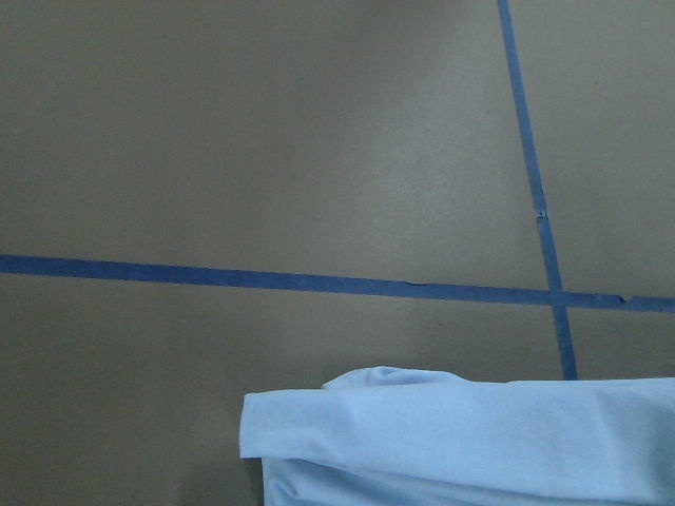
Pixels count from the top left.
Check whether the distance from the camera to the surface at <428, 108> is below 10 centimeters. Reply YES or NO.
NO
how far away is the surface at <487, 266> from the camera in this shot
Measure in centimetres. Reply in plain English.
Close to 28.2 centimeters.
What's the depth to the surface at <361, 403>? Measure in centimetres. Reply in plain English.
Approximately 22.7 centimeters.
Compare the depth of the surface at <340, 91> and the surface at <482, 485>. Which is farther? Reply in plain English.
Looks like the surface at <340, 91>.
